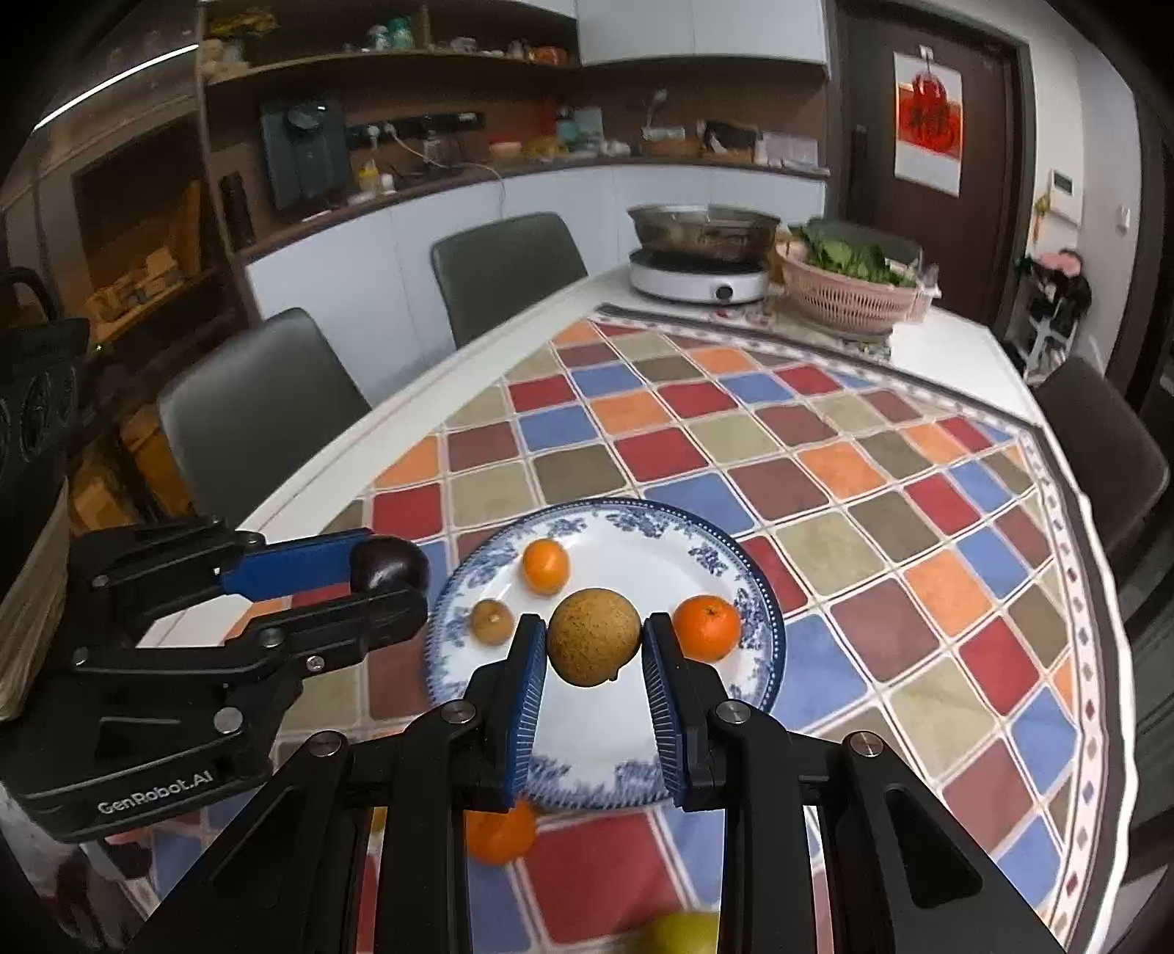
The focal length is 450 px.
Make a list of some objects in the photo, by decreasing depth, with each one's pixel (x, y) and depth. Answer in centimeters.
1. gray chair: [896, 248], 86.0 cm
2. gray chair: [487, 275], 78.8 cm
3. white induction cooker: [687, 279], 62.4 cm
4. gray chair: [244, 417], 61.9 cm
5. green leafy vegetable: [869, 263], 58.1 cm
6. metal pan: [718, 232], 55.1 cm
7. pink plastic basket: [838, 302], 52.3 cm
8. orange fruit: [545, 563], 28.5 cm
9. orange fruit: [706, 627], 23.7 cm
10. blue and white plate: [594, 748], 21.8 cm
11. orange fruit: [492, 839], 16.0 cm

